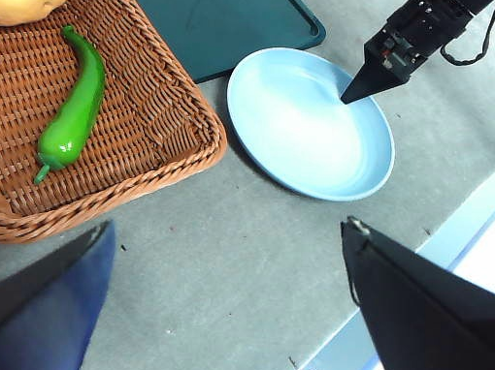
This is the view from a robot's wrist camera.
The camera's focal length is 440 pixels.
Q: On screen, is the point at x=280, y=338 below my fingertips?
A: yes
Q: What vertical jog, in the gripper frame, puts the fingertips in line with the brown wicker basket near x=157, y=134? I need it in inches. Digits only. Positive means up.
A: -2.3
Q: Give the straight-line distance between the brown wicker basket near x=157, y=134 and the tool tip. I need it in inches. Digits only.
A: 10.8
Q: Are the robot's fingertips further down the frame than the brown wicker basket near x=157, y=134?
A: yes
